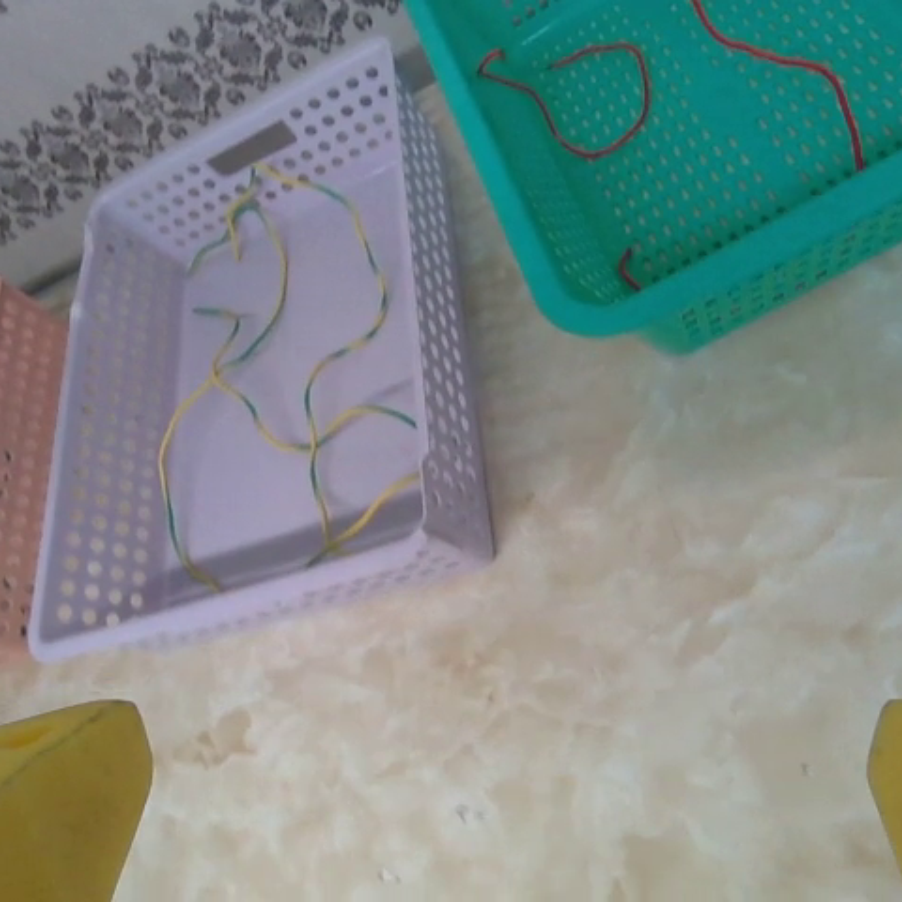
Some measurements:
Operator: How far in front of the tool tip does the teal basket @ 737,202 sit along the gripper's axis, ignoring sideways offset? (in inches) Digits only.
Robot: 13.7
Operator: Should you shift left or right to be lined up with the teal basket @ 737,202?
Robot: right
